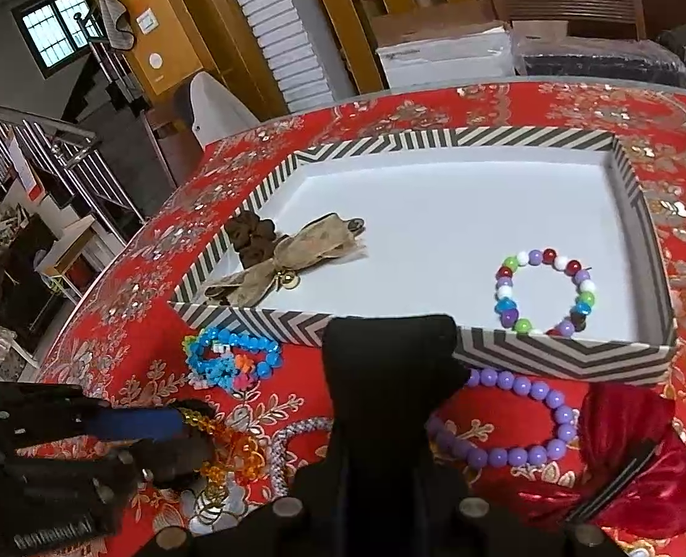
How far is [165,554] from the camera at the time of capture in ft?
0.183

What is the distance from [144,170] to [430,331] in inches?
125.63

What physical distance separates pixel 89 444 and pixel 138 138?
3498 mm

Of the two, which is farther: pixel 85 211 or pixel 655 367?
pixel 85 211

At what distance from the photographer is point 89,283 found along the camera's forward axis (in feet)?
8.760

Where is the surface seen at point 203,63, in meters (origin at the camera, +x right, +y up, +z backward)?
(-0.480, 0.750, -1.083)

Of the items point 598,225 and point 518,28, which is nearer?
point 598,225

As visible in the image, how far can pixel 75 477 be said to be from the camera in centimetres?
10.6

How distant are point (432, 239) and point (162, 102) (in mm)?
1358

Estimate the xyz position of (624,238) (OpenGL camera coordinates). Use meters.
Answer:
(0.189, 0.035, -0.206)

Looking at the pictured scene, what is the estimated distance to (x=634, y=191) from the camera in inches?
7.71

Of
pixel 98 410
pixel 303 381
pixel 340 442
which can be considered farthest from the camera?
pixel 303 381

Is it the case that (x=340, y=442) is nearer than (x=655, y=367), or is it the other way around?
(x=340, y=442)

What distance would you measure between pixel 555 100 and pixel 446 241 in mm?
332

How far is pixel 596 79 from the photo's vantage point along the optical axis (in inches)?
17.16

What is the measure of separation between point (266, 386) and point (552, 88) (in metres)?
0.527

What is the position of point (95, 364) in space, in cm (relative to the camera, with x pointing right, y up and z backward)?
(-27.0, -8.1, -33.9)

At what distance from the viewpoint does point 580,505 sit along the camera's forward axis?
10.1cm

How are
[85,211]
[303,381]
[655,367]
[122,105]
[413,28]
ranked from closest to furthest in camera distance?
[655,367] < [303,381] < [413,28] < [85,211] < [122,105]

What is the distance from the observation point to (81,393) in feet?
0.567

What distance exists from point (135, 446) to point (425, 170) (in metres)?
0.320

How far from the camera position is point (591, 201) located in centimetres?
24.2

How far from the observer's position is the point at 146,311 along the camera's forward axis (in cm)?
36.4
